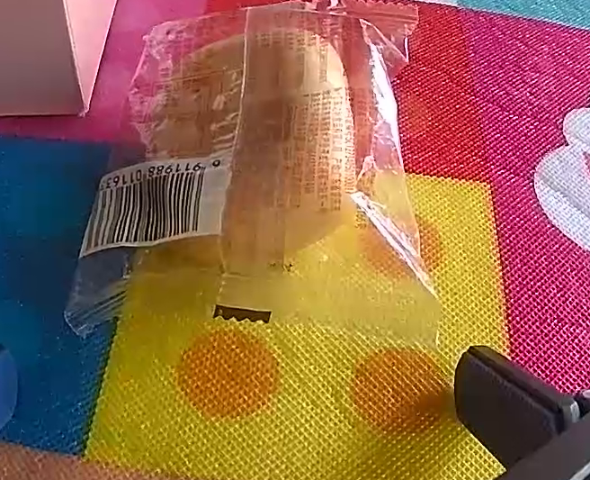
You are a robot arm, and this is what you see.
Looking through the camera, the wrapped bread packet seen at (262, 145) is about 15.2 cm away.
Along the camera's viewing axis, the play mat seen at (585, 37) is 25.1 cm out.
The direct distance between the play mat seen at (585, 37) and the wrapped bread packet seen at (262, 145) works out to 17.3 cm.
